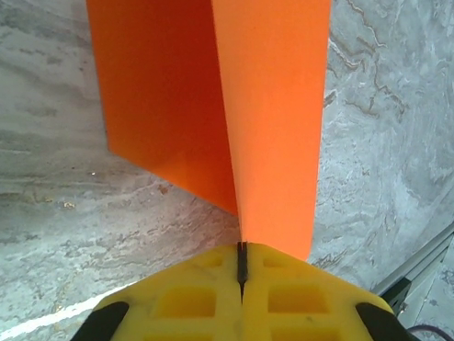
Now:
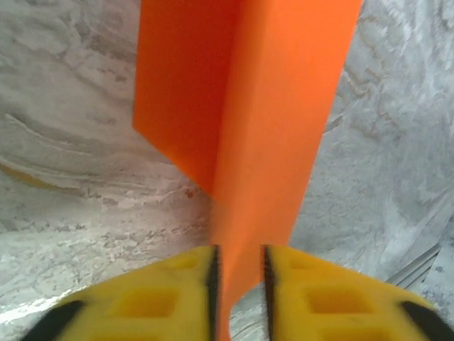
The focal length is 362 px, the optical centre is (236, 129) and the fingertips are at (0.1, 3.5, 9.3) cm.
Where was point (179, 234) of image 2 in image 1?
[157, 235]
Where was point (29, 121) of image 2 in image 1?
out of view
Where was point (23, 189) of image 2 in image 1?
out of view
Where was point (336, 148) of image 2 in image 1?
[332, 128]
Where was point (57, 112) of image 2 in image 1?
out of view
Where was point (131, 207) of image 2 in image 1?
[93, 209]
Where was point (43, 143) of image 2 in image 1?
out of view
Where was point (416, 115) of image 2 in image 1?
[419, 87]
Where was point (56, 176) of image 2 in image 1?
out of view
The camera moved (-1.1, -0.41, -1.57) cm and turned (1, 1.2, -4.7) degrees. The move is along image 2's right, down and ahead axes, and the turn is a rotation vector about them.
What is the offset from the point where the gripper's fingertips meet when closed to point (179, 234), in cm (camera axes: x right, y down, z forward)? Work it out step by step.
Same point in image 1: (157, 235)
Lens distortion: small
Corrected for the turn = (157, 235) rotated by (-1, -1.2, 4.7) degrees = (140, 235)
Parallax in x = 140 - 179 = -39 px
Pixels from centre = 140 - 236 = -96 px
Depth = (focal length * move right - pixels from centre * move ahead) / parallax = (362 * (-1.1) - (-96) * (-1.57)) / (-39) = (-398.2 - 150.72) / (-39) = -548.92 / (-39) = 14.1 cm
Right of the camera = (x - centre x) * depth / focal length = (179 - 236) * 14.1 / 362 = -2.2 cm
Down from the camera = (y - centre y) * depth / focal length = (234 - 129) * 14.1 / 362 = 4.1 cm
Offset = (right, down, depth) - fingertips = (-2.2, 4.1, 14.1) - (0.1, 3.5, 9.3) = (-2.3, 0.6, 4.8) cm
Between the fingers? no
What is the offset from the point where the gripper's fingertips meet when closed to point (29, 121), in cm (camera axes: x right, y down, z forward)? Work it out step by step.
Same point in image 1: out of view, so can't triangulate
Depth: about 8.6 cm
Right of the camera = (x - centre x) * depth / focal length = (29 - 236) * 8.6 / 362 = -4.9 cm
Down from the camera = (y - centre y) * depth / focal length = (121 - 129) * 8.6 / 362 = -0.2 cm
Offset = (right, down, depth) - fingertips = (-4.9, -0.2, 8.6) - (0.1, 3.5, 9.3) = (-5.0, -3.7, -0.7) cm
Between the fingers? no
